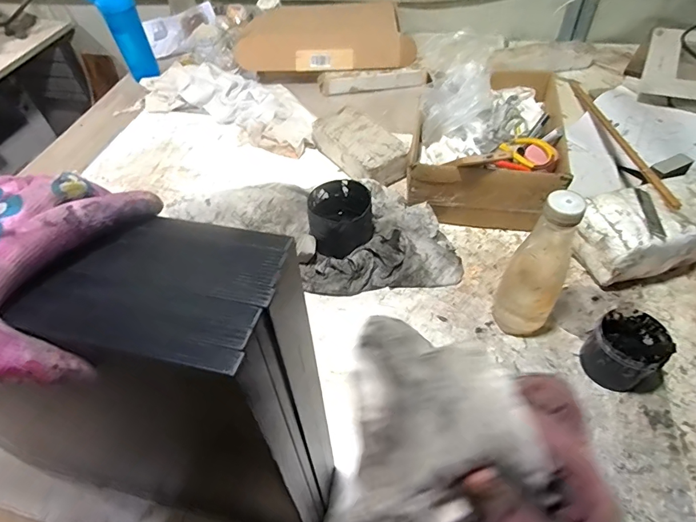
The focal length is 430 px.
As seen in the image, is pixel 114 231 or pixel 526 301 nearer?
pixel 114 231

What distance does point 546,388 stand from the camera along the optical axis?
19.4 centimetres

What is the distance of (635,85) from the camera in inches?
37.73

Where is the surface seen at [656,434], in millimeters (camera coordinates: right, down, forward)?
(378, 213, 522)

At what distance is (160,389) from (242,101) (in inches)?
28.66

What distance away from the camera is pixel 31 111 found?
1.80 metres

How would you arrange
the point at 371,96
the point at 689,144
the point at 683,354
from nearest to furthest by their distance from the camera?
the point at 683,354, the point at 689,144, the point at 371,96

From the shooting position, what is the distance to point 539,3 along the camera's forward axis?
112.2 cm

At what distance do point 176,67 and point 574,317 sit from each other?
110.8 centimetres

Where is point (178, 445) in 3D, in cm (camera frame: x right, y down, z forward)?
(-20.0, 21.7, 50.1)

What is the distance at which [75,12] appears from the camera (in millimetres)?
1533

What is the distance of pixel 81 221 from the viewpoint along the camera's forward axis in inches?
8.64

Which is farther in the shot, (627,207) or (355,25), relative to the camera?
(355,25)

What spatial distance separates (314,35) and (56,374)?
1061 mm

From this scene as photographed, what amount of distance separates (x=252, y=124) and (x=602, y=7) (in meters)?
0.94

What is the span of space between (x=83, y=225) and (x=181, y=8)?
1.41 metres

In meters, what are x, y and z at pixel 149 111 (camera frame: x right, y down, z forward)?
(-0.493, -0.372, 1.057)

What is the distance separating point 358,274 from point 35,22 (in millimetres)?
1754

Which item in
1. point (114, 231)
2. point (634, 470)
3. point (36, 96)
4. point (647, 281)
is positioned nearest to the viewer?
point (114, 231)

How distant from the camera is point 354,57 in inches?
40.71

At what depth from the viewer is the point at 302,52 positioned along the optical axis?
1.05 m

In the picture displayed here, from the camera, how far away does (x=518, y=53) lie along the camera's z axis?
108.2 cm

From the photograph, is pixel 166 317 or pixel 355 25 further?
pixel 355 25
